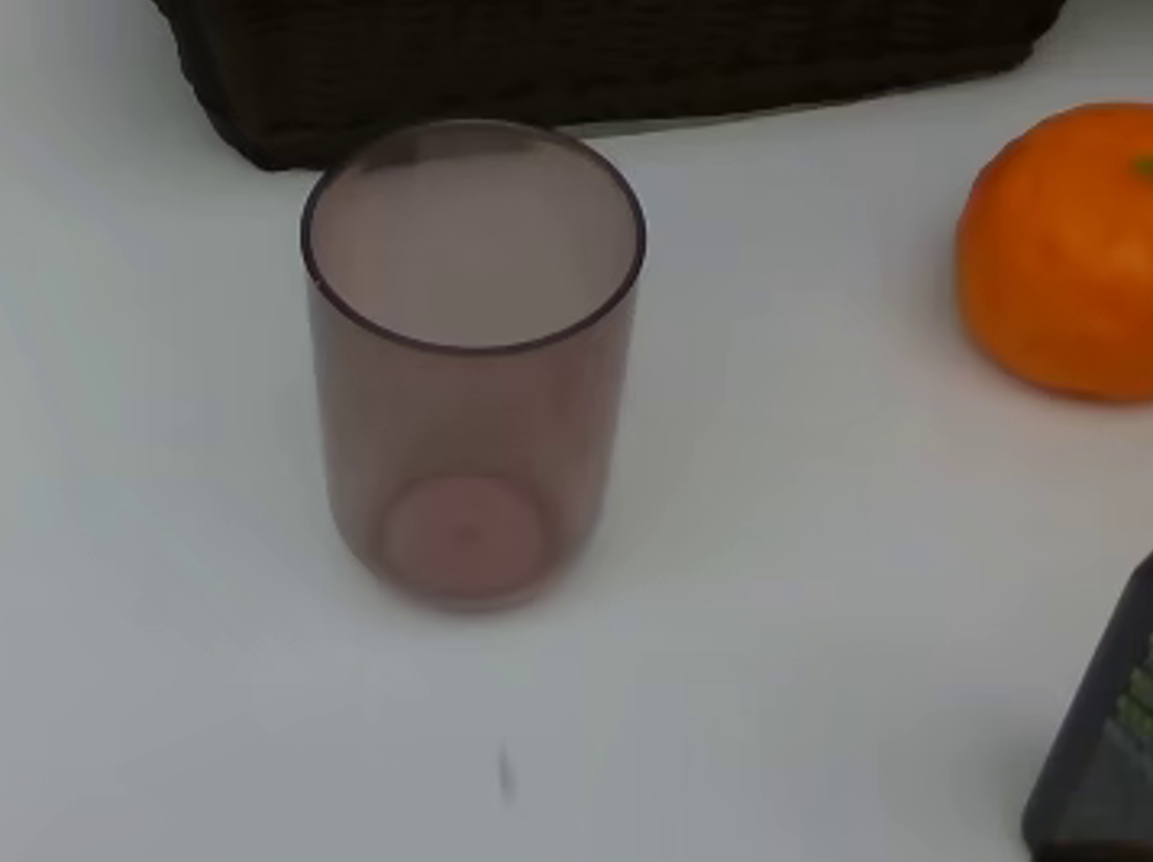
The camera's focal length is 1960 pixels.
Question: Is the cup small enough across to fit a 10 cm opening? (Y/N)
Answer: Y

